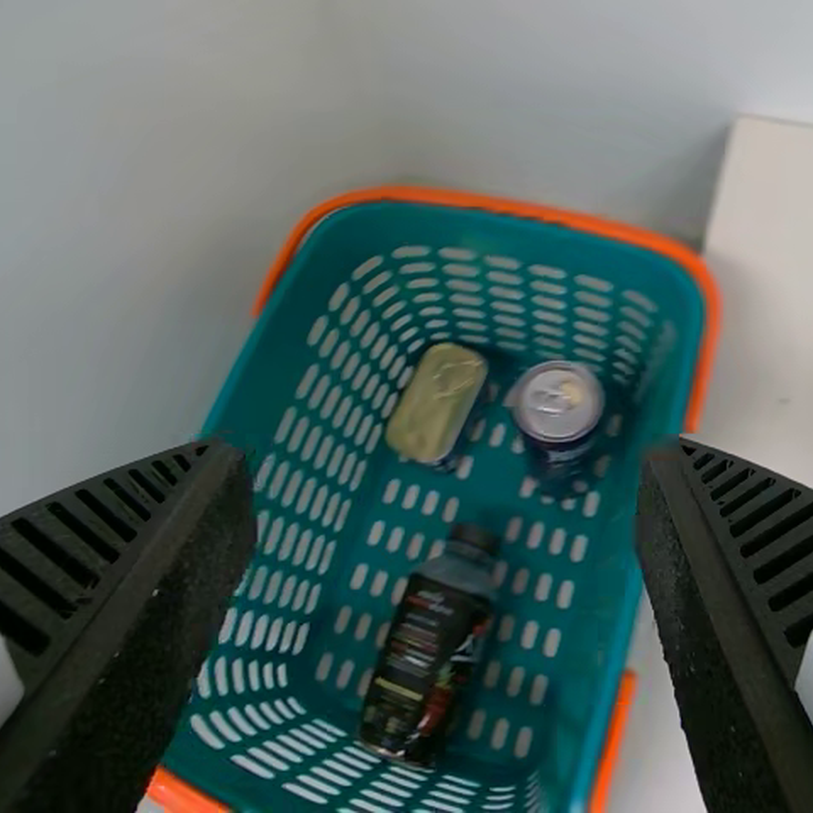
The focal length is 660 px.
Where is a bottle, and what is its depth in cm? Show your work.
Pixel: (434, 644)
Opposite edges: (389, 756), (479, 529)
Span in pixels = √((479 − 389)² + (756 − 529)²) = 244 px
True span ≈ 16.0 cm
Depth = focal length × true span ÷ span in pixels = 660 × 16.0 ÷ 244 = 43.3 cm
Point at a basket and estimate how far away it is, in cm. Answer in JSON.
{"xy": [307, 492], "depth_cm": 47.8}
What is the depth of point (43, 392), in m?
0.409
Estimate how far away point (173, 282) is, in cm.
46.3
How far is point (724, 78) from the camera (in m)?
0.464
